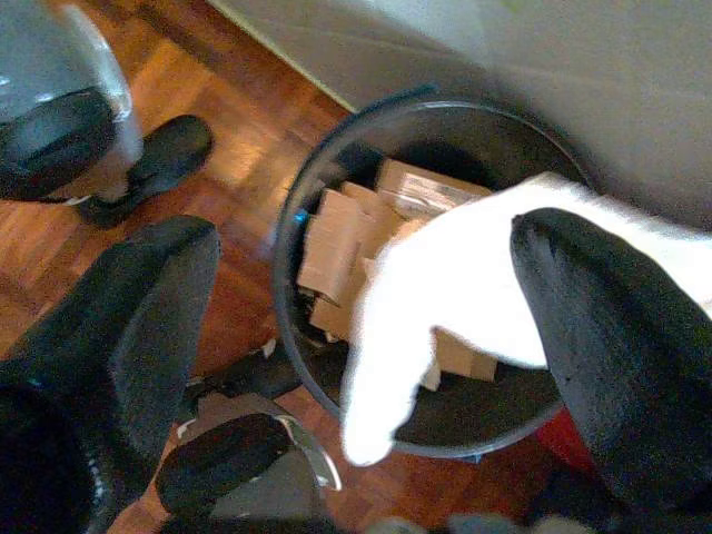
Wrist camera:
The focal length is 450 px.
Please report the distance between the lens and the crumpled white paper at 445,290. I need it in centimeters. -> 28.3
Which is the far one, the surface at 612,37 or the surface at 522,112? -> surface at 522,112
Could you tell me how far apart the surface at 547,213 and the crumpled white paper at 445,290 really are in centimeters? -> 19.1
Between the surface at 193,316 and the surface at 522,112, what's the distance in centimeters? -> 34.4
Find out if the surface at 547,213 is farther than 19 centimeters from the camera -> nope
the surface at 382,120 further from lens than the surface at 229,480 -> yep
